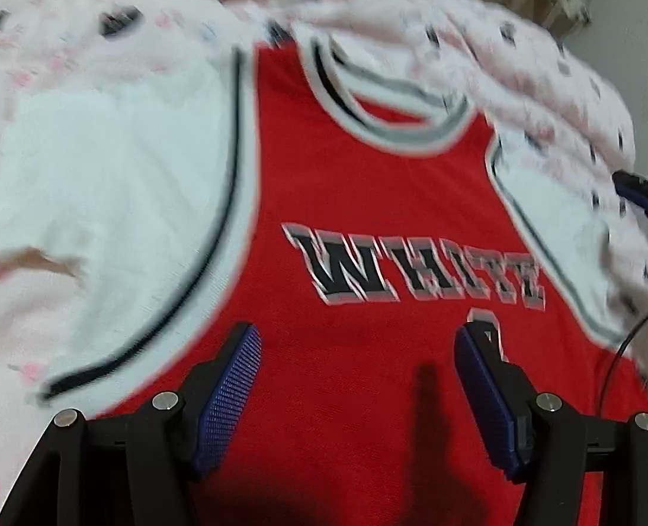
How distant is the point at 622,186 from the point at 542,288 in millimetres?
201

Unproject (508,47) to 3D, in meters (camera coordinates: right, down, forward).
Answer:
(0.240, -0.282, 0.373)

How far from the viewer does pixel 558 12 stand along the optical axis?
1.237m

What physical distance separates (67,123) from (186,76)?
0.265 ft

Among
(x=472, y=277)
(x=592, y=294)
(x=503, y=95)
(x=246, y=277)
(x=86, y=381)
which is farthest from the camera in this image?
(x=503, y=95)

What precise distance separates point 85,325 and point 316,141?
6.10 inches

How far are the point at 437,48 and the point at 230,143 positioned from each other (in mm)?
281

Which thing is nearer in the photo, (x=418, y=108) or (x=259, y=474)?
(x=259, y=474)

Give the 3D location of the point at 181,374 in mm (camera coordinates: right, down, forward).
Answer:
(-45, 35, 105)

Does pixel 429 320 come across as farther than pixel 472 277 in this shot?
No

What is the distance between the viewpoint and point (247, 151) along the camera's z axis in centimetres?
18.0

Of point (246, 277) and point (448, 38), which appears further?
point (448, 38)

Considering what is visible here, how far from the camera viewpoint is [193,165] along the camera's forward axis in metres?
0.164

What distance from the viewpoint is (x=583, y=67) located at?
487mm

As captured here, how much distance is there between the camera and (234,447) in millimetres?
101

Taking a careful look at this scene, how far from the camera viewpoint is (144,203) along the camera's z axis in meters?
0.134

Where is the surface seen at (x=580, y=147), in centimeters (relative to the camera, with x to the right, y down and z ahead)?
(37.9, -16.6, 42.1)

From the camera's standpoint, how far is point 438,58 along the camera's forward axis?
1.085 ft

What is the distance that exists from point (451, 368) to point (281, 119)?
161 mm

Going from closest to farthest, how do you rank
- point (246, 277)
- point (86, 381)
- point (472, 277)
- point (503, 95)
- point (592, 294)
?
point (86, 381) < point (246, 277) < point (472, 277) < point (592, 294) < point (503, 95)

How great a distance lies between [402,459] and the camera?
116 millimetres

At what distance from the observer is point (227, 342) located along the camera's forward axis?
103 millimetres

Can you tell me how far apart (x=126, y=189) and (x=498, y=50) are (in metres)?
0.459
